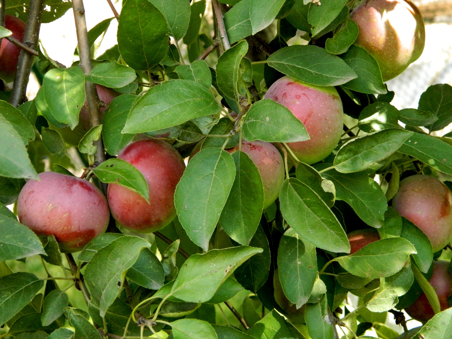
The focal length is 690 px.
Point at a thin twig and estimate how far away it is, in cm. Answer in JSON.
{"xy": [171, 242], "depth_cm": 63.7}
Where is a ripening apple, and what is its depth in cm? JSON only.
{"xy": [158, 184], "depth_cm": 53.6}
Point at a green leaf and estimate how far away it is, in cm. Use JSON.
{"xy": [204, 193], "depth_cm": 48.5}
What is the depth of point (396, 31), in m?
0.596
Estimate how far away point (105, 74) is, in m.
0.533
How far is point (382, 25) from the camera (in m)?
0.595
